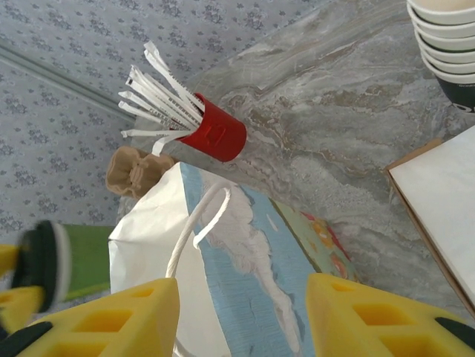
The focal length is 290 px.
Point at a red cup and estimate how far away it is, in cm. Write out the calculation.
Pixel: (220, 137)
Edges: (203, 152), (224, 111)
Size in pixels = √((224 − 203)² + (152 − 111)²) = 46 px
Actual size ≈ 8.3 cm
Distance from the camera = focal length × actual size ÷ size in pixels = 290 × 8.3 ÷ 46 = 52.3 cm
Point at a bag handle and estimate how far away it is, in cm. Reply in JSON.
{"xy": [226, 187], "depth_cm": 23.7}
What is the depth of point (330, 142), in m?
0.449
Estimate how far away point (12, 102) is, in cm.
72.7
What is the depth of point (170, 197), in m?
0.230
